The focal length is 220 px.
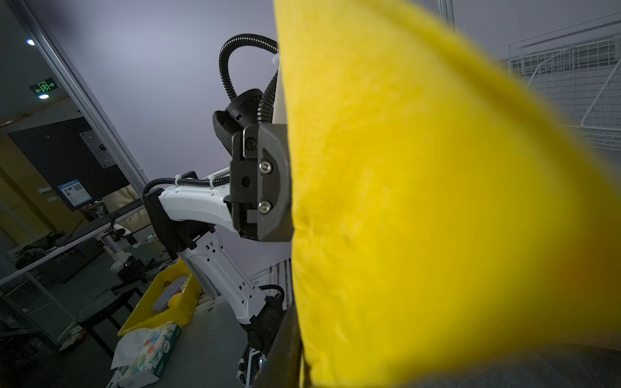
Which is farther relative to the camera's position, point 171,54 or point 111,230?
point 111,230

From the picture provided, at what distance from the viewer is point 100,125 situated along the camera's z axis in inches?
23.51

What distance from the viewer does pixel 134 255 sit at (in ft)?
3.826

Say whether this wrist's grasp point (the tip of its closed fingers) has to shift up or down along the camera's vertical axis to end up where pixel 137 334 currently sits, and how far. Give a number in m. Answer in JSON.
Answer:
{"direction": "down", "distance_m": 0.364}

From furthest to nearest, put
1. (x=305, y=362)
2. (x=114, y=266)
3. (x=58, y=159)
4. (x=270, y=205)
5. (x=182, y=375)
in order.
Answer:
(x=114, y=266) → (x=58, y=159) → (x=182, y=375) → (x=270, y=205) → (x=305, y=362)

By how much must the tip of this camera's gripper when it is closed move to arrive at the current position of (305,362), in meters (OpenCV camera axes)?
(-0.001, 0.001, -0.027)

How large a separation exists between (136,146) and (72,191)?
0.760 feet

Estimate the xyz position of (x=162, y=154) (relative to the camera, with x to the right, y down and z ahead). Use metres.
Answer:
(-0.461, -0.092, 0.662)

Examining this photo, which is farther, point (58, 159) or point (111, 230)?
point (111, 230)

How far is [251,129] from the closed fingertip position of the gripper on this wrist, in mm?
100

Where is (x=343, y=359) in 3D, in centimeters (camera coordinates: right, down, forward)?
(0.9, 4.6, 6.2)

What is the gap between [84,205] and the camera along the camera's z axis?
66.7 centimetres

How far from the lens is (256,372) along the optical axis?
20.22 inches

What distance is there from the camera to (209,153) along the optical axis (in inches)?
26.90

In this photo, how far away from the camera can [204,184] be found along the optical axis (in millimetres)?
334

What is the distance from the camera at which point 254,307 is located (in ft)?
1.487

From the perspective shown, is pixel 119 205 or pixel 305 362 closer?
pixel 305 362

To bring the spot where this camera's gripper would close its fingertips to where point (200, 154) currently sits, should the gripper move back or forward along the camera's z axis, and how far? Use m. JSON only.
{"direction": "forward", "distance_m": 0.586}

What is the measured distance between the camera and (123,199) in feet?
2.550

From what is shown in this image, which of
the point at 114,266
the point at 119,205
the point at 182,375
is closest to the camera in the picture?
the point at 182,375

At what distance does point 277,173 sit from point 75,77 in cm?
79.2

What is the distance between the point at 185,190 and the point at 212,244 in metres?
0.131

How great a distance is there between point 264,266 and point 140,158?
0.527 m

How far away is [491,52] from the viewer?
1.888 ft

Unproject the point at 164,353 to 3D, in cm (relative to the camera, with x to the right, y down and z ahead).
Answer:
(-43.0, 45.2, 62.6)

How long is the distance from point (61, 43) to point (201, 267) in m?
0.657
